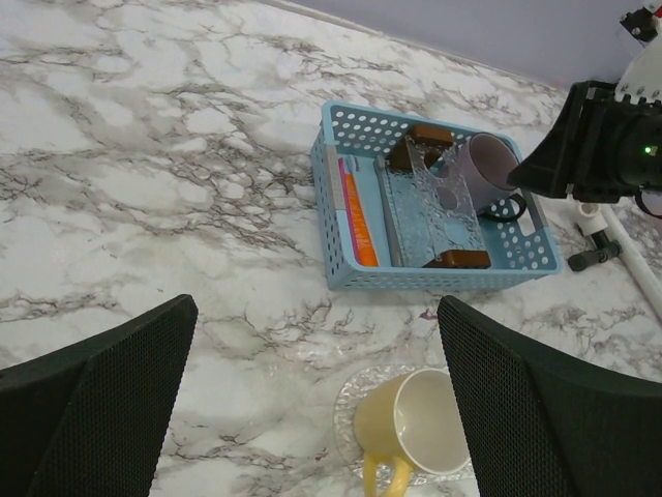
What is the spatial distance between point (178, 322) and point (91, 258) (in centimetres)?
29.6

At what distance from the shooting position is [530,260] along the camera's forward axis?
540mm

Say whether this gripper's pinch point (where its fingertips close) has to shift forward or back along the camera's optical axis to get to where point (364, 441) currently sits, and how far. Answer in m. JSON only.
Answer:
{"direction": "forward", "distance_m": 0.212}

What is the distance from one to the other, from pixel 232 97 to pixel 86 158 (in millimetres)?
191

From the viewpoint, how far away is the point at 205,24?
552mm

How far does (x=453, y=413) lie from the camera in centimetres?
34.9

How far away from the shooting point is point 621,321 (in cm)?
62.8

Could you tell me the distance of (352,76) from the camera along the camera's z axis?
625 mm

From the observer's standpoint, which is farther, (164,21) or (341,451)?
(164,21)

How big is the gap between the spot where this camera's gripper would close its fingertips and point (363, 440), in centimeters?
26.4

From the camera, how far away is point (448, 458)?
0.320m

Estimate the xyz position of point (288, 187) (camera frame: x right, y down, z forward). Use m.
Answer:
(-0.056, -0.079, 0.491)

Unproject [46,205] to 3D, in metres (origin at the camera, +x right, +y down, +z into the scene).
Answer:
(-0.272, -0.045, 0.378)

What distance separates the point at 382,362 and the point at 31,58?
503mm

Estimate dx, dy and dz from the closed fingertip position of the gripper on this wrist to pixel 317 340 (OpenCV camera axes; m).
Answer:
(-0.011, 0.072, 0.275)

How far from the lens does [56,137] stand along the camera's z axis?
16.07 inches

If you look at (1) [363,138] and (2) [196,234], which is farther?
(1) [363,138]

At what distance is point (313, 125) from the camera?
0.549 metres

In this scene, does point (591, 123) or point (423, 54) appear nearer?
point (591, 123)

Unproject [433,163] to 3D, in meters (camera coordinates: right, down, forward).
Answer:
(0.129, -0.117, 0.524)

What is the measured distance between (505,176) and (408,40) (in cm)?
35.7

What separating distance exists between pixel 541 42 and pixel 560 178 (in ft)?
1.884

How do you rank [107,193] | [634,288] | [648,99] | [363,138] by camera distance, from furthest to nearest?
[634,288] → [363,138] → [107,193] → [648,99]

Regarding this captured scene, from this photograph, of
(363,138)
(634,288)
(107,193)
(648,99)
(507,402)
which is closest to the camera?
(507,402)

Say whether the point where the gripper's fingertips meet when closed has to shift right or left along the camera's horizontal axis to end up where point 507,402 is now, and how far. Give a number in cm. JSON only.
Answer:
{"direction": "right", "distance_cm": 4.7}

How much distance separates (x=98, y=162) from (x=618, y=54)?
985 mm

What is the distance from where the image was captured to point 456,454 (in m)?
0.319
